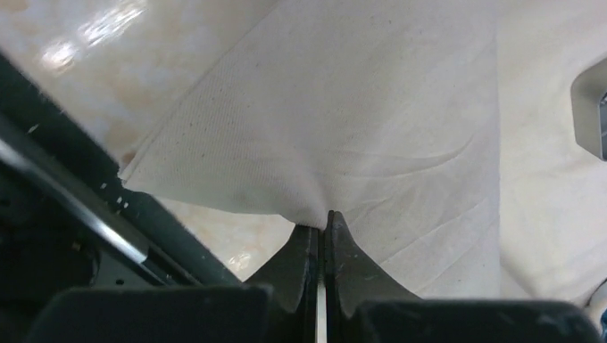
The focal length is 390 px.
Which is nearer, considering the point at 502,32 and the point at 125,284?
the point at 502,32

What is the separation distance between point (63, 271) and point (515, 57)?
1.167 feet

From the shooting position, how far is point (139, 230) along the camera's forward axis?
30.3cm

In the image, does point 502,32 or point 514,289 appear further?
point 514,289

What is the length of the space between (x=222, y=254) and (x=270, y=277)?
0.258 metres

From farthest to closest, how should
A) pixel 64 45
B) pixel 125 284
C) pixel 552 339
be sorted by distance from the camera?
pixel 125 284, pixel 64 45, pixel 552 339

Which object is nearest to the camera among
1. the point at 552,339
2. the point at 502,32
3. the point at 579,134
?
the point at 552,339

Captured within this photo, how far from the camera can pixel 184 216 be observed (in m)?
0.298

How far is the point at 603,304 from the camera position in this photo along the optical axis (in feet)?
1.750

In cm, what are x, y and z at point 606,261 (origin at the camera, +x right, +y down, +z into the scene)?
(41.5, 12.4, 50.4)

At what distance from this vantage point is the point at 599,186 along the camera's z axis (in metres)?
0.404

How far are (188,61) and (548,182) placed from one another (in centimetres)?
35.7

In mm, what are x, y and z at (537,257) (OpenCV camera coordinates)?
(286, 105, 455)

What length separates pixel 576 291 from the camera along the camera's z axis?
20.96 inches

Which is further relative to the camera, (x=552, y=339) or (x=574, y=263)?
(x=574, y=263)

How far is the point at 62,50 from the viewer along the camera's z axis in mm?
217

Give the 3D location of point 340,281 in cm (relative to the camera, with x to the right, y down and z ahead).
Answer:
(0.8, 2.3, 7.9)

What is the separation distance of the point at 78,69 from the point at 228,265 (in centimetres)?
19.0

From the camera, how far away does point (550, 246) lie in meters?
0.447

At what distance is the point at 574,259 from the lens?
1.574 feet

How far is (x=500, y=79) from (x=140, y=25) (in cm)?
25.7

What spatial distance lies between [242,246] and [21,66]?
0.643ft

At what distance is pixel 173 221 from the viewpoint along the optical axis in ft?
0.992
